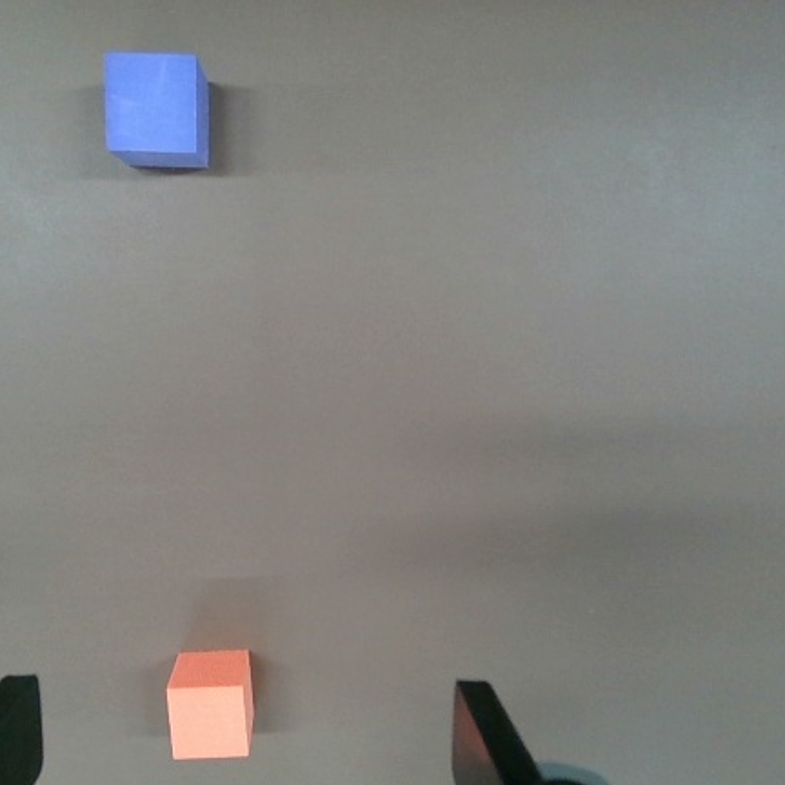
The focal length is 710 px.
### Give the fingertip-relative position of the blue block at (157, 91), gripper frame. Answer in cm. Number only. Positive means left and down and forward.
+7.8, -24.8, +31.6

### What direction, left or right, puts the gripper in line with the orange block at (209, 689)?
left

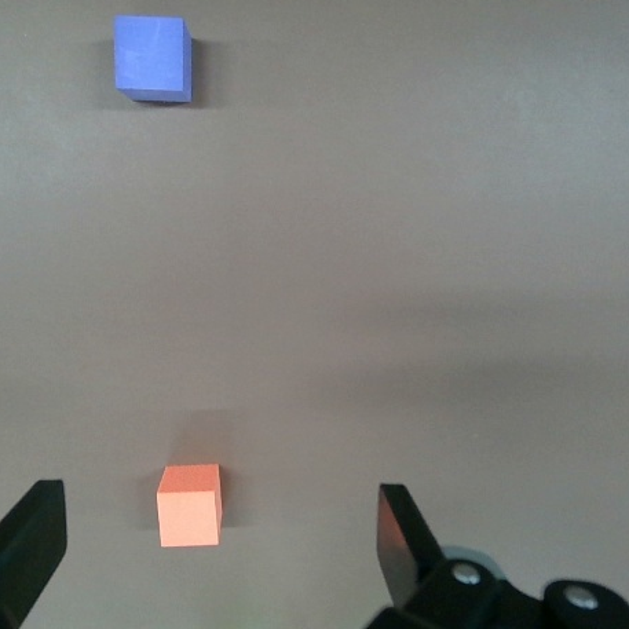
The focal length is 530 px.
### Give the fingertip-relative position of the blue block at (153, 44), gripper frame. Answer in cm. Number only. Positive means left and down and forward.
+7.9, -24.4, +32.2

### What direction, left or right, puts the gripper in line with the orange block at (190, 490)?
left

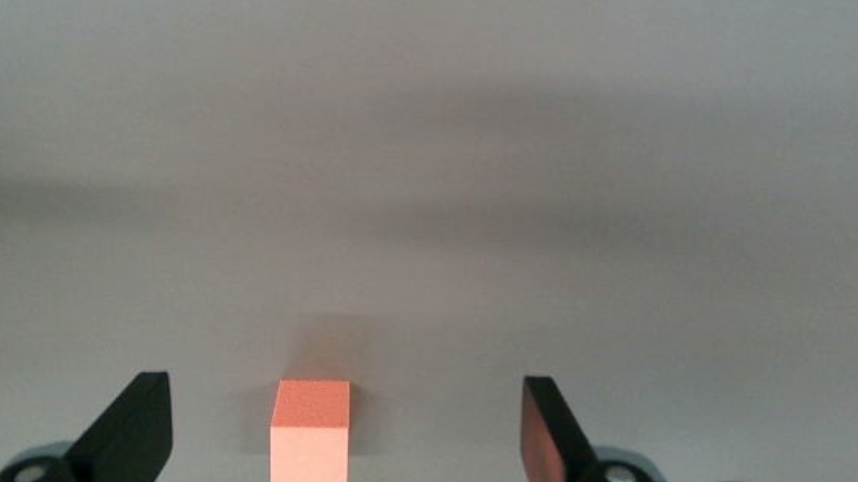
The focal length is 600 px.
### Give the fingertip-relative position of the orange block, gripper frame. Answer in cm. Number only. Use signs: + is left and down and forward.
+4.9, +16.8, +28.4

